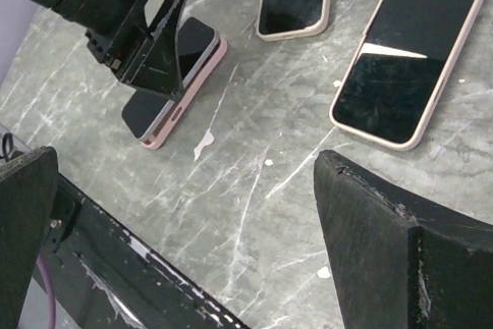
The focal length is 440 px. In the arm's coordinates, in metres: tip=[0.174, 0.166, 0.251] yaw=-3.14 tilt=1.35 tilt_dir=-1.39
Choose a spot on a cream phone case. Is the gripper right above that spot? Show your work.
Cream phone case: pixel (358, 132)
Going straight down, the gripper lands at: (403, 233)
Gap right in the picture ≈ -0.018 m
Gap up in the picture ≈ 0.079 m
Picture right, in the arm's axes = (cos(yaw), sin(yaw)) = (cos(-3.14), sin(-3.14)) = (-1.000, -0.002)
Picture up, in the arm's axes = (-sin(yaw), cos(yaw)) = (0.002, -1.000)
Move = gap right × picture right + gap up × picture up = -0.018 × (-1.000, -0.002) + 0.079 × (0.002, -1.000) = (0.018, -0.079) m
New position = tip + move = (0.174, 0.166) + (0.018, -0.079) = (0.192, 0.087) m
Distance to move = √(0.018² + (-0.079)²) = 0.081 m
Lined up (within 0.02 m)? 0.081 ≥ 0.02, so no
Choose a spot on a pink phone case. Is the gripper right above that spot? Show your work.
Pink phone case: pixel (157, 139)
Going straight down, the gripper lands at: (403, 233)
Gap right in the picture ≈ -0.241 m
Gap up in the picture ≈ 0.120 m
Picture right, in the arm's axes = (cos(yaw), sin(yaw)) = (cos(-3.14), sin(-3.14)) = (-1.000, -0.002)
Picture up, in the arm's axes = (-sin(yaw), cos(yaw)) = (0.002, -1.000)
Move = gap right × picture right + gap up × picture up = -0.241 × (-1.000, -0.002) + 0.120 × (0.002, -1.000) = (0.241, -0.120) m
New position = tip + move = (0.174, 0.166) + (0.241, -0.120) = (0.415, 0.046) m
Distance to move = √(0.241² + (-0.120)²) = 0.269 m
Lined up (within 0.02 m)? 0.269 ≥ 0.02, so no
